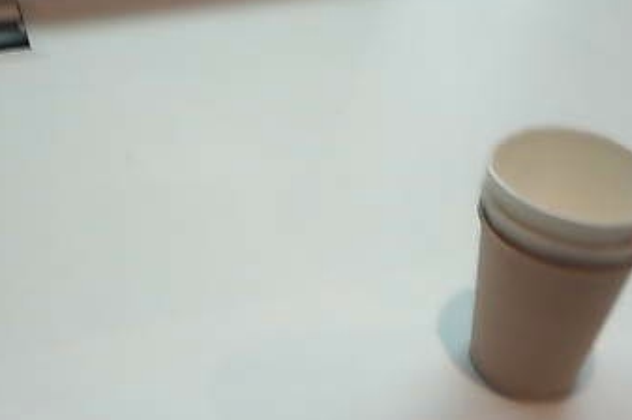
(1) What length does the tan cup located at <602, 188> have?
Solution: I'd guess 5.1 inches.
